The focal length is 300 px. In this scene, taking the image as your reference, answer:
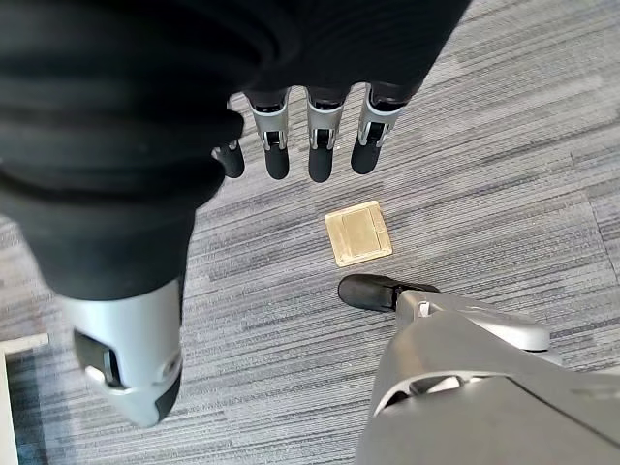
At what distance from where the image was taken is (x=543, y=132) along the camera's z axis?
541mm

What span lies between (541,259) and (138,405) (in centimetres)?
65.2

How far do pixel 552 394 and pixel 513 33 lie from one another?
70.9cm

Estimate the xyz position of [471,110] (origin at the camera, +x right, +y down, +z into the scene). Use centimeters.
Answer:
(32.1, -25.0, 56.2)

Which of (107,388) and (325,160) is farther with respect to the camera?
(325,160)

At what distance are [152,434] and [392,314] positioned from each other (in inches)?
22.04

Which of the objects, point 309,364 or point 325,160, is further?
point 309,364

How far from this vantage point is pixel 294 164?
61.3cm

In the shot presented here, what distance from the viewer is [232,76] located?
0.190 feet

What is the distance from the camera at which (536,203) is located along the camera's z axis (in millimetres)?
537

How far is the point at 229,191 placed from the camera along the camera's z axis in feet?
2.089

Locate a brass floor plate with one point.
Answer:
(357, 234)

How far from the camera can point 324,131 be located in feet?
0.545

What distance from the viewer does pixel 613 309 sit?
1.671 ft

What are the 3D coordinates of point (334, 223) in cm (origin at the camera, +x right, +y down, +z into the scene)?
(7.5, -4.6, 58.5)

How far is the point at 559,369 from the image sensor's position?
0.114 meters

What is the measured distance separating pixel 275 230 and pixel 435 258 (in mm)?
304
